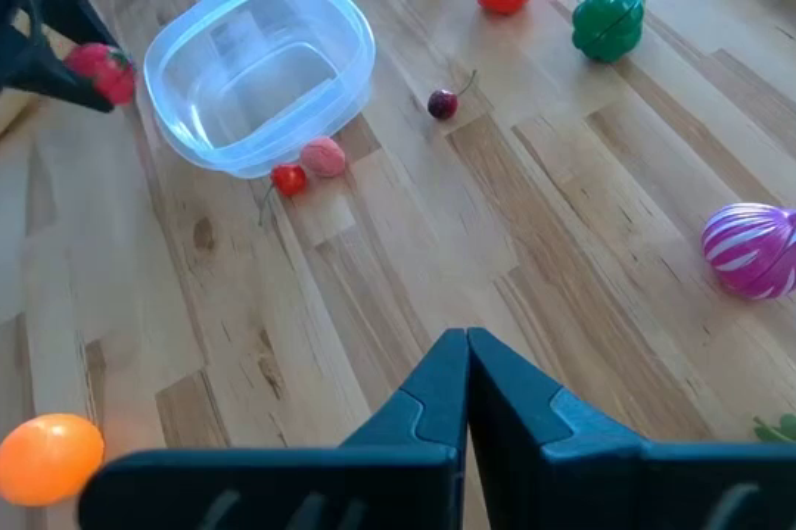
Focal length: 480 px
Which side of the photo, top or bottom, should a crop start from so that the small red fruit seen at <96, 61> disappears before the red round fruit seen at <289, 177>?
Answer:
top
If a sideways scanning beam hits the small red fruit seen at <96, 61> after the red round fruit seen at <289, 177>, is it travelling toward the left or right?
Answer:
left
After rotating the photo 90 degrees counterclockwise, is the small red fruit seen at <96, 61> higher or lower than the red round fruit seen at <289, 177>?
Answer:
lower
